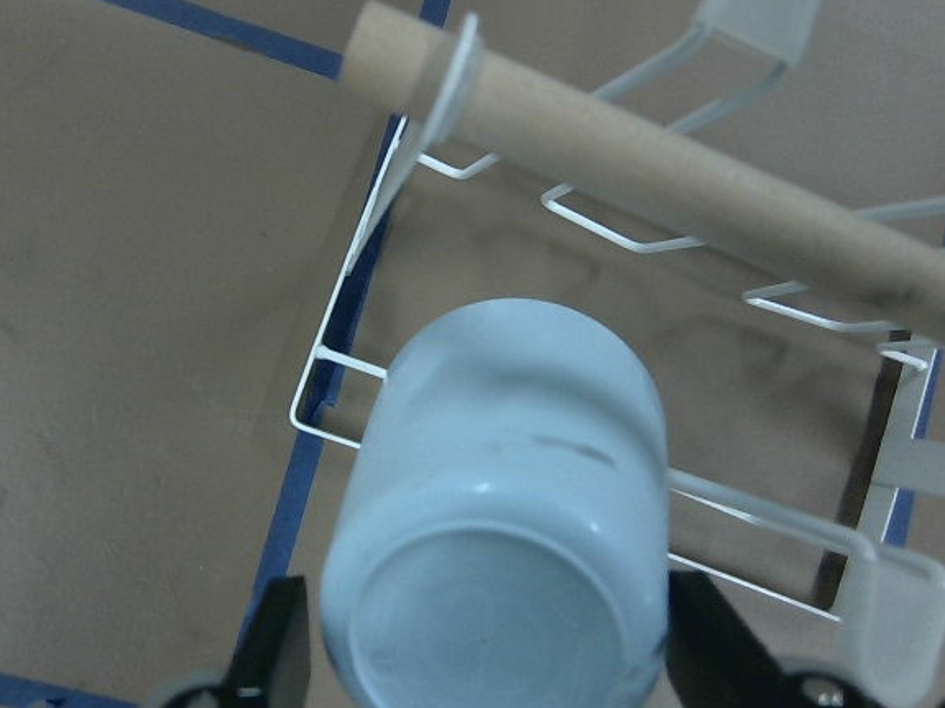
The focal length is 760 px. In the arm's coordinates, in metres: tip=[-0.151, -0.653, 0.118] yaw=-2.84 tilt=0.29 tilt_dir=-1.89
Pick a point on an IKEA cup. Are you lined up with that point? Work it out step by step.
IKEA cup: pixel (497, 511)
Where the gripper would land: (483, 605)
Offset right in the picture ~ -0.009 m
Offset up in the picture ~ 0.025 m
Picture right, in the arm's axes = (cos(yaw), sin(yaw)) = (cos(-2.84), sin(-2.84)) = (-0.955, -0.297)
Picture up, in the arm's axes = (-sin(yaw), cos(yaw)) = (0.297, -0.955)
Move = offset right * picture right + offset up * picture up = -0.009 * (-0.955, -0.297) + 0.025 * (0.297, -0.955) = (0.016, -0.021) m
Target = tip + move = (-0.151, -0.653) + (0.016, -0.021) = (-0.135, -0.674) m
Distance to move = sqrt(0.016**2 + (-0.021)**2) = 0.026 m
Lined up (within 0.02 m)? 0.026 >= 0.02, so no
